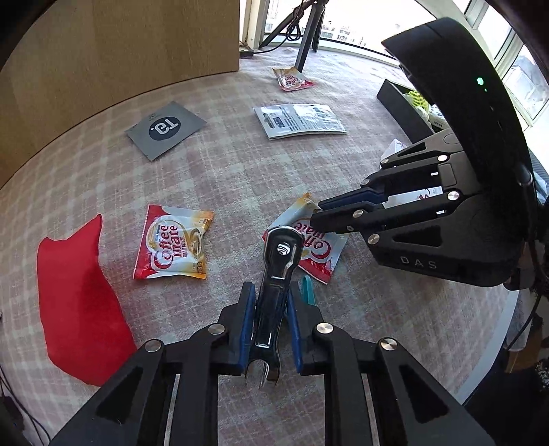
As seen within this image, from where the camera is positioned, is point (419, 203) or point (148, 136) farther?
point (148, 136)

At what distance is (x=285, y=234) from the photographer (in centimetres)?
12.7

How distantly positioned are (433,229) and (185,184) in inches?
7.24

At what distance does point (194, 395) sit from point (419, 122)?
376mm

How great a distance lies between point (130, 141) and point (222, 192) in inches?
5.36

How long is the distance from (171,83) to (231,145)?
17.8 cm

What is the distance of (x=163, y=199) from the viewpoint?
0.164m

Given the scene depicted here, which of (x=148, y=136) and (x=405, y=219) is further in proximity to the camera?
(x=148, y=136)

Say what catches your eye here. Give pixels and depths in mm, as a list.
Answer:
- chrome metal clip (275,271): 112 mm
- teal plastic clip (307,288): 145 mm
- black container (401,103): 249 mm

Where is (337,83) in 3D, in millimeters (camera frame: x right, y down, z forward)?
(115, -262, 290)

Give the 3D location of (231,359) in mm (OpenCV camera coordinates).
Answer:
(-14, 45, 65)

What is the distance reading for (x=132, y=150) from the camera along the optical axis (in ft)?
0.586

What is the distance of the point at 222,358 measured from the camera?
6.5cm

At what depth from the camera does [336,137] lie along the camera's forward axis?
0.225 meters

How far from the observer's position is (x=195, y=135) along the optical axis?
7.68 inches

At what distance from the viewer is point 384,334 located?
0.481 ft

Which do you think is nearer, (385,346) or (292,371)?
(385,346)

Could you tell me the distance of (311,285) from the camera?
147 mm
